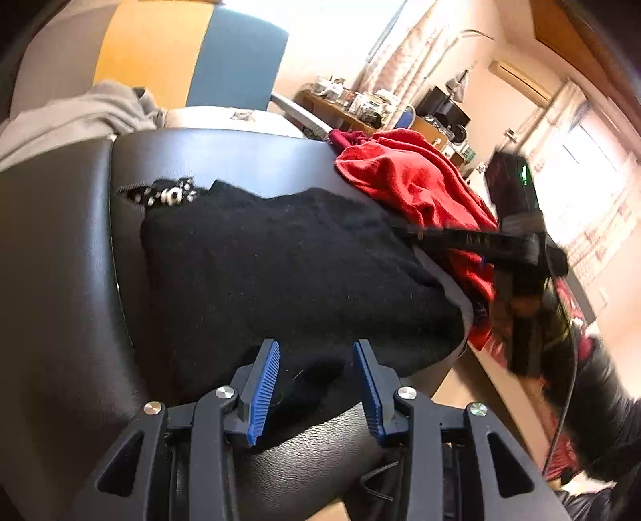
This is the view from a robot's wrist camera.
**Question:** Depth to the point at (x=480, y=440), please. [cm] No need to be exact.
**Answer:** about 5 centimetres

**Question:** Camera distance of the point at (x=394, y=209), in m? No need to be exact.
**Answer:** about 0.46 metres

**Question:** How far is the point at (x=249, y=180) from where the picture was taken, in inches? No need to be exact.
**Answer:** about 12 inches

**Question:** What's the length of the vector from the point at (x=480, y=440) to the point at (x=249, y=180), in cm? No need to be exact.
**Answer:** about 35 centimetres

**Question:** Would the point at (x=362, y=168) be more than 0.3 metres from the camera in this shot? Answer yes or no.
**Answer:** yes

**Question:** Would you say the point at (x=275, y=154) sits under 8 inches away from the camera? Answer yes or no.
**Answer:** no

